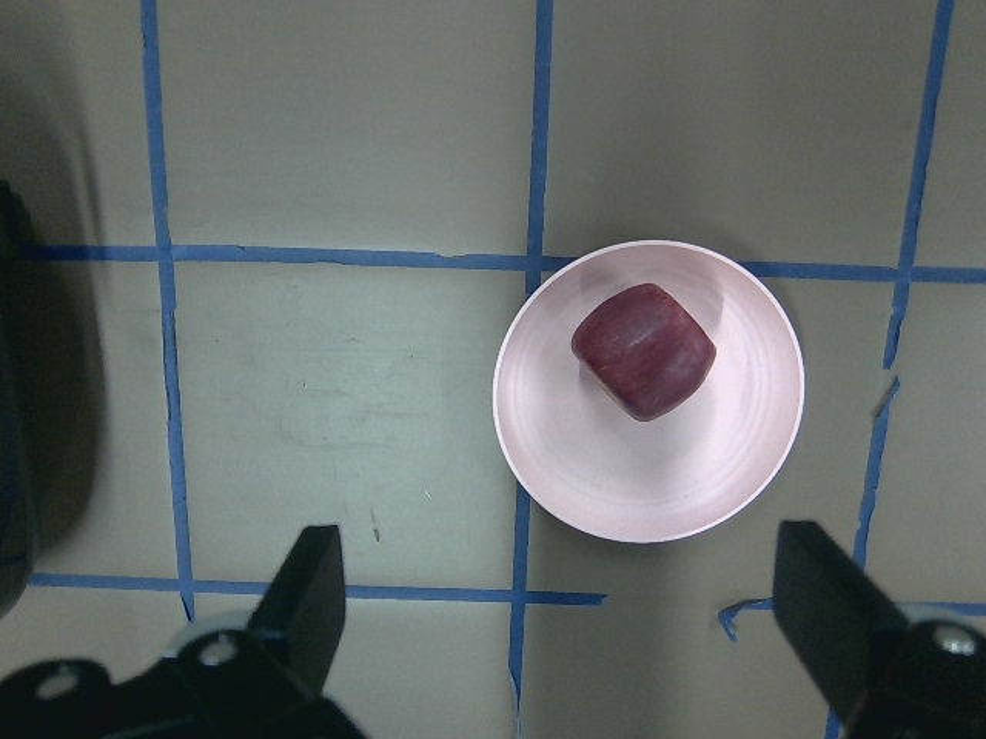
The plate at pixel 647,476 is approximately 19.7 cm in width.
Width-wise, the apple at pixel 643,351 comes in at 7.4 cm.
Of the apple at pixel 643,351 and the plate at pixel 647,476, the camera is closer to the apple.
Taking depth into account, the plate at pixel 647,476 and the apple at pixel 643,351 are 12.1 cm apart.
